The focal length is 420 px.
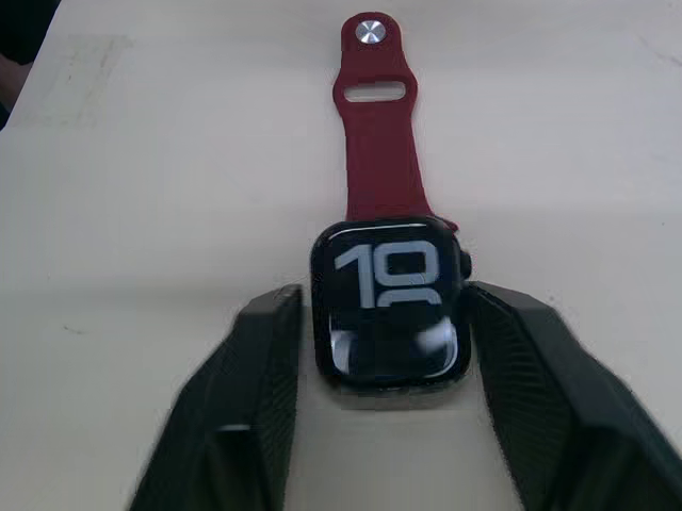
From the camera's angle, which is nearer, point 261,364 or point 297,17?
point 261,364

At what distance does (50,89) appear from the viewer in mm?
139

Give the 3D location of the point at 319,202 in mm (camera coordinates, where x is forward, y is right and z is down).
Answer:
(116, -7, -15)

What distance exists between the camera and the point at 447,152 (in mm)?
122

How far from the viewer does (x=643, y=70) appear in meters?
0.137

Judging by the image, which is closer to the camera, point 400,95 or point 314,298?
point 314,298

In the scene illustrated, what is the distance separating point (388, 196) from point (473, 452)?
0.212 ft

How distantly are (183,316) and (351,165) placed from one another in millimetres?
60

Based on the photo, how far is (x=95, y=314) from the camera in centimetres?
10.5

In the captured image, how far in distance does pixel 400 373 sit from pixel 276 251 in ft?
0.151

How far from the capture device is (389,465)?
0.088 meters

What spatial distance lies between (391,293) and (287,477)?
0.136 feet

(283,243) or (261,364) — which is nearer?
(261,364)

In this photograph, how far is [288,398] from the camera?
8.2cm

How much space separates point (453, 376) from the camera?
3.33 inches

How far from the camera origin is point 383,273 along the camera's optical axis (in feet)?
0.300

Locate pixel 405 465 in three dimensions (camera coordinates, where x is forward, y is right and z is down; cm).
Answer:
(8.8, 1.3, 4.4)

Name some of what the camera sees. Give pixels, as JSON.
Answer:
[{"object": "pale table", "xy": [140, 169]}]
